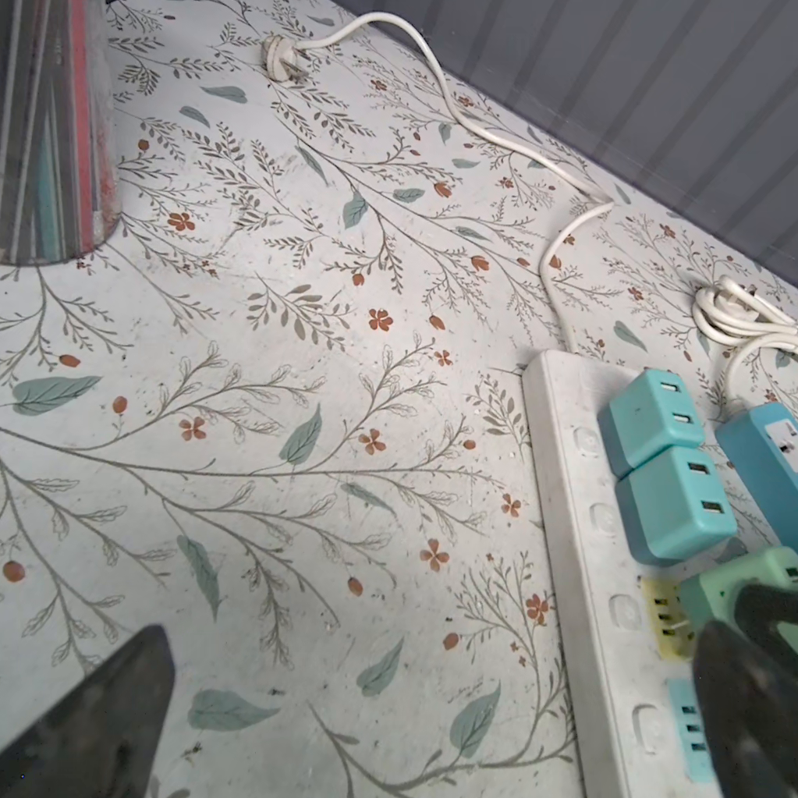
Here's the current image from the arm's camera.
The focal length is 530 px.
Operator: What distance is the white power strip from the robot's fingertips?
[1] 27.1 cm
[2] 17.6 cm
Robot: 2
